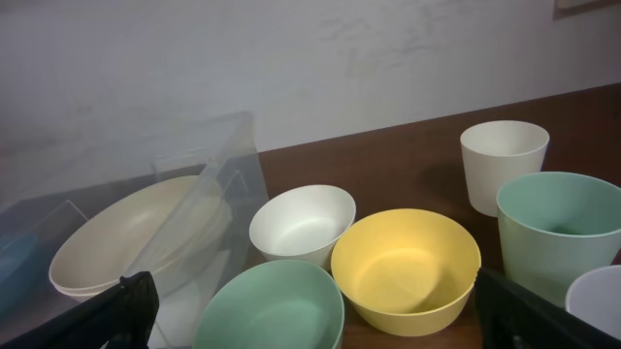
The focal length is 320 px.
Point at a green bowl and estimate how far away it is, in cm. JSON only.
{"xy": [275, 310], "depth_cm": 29.6}
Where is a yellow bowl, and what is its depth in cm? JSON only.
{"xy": [406, 255], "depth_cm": 31.7}
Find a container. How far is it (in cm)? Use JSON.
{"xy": [559, 206], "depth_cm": 25.5}
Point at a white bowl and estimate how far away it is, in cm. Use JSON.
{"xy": [298, 226], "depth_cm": 40.0}
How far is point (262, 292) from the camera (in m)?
0.29
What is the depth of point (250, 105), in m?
0.61
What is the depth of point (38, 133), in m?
0.68
